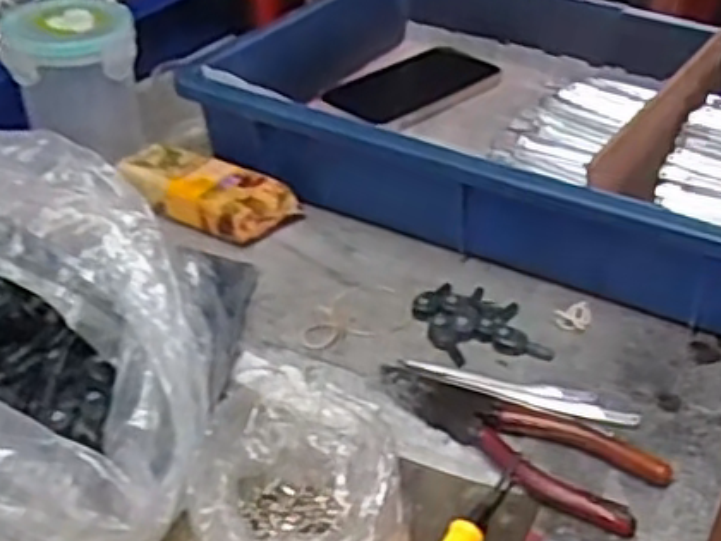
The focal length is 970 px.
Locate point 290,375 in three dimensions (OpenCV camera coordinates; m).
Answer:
(-0.034, 0.054, 0.520)

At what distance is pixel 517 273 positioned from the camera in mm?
583

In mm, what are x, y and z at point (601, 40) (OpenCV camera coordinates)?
(187, -179, 734)

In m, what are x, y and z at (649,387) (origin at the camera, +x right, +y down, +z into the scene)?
(0.152, 0.062, 0.499)

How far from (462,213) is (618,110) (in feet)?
0.573

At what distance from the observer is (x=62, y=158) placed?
0.472 m

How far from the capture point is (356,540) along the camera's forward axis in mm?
380

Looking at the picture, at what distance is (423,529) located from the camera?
44.2 cm

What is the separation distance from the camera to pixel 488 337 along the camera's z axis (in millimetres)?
533

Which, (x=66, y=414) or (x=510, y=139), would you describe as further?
(x=510, y=139)

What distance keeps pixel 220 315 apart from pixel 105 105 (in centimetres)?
21.8

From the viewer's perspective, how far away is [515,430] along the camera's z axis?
475mm

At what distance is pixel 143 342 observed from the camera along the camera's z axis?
44.1 centimetres

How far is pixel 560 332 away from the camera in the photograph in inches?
21.01

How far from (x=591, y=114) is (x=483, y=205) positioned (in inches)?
6.02

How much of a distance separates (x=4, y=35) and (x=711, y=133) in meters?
0.434

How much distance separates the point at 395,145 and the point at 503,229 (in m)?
0.079

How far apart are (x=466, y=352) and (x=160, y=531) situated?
0.187m

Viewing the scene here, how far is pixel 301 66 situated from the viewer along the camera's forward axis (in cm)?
75.7
